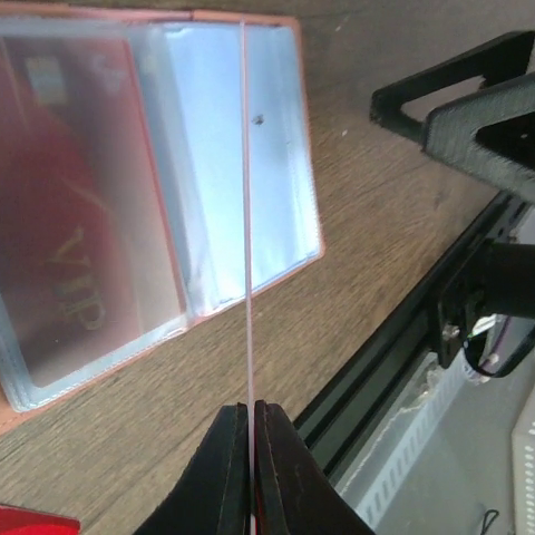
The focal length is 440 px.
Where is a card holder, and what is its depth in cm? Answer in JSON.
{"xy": [79, 178], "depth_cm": 12.0}
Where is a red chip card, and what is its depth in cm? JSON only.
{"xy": [39, 114], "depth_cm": 11.2}
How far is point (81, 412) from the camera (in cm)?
13.6
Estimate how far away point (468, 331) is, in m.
0.357
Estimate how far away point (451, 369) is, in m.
0.368
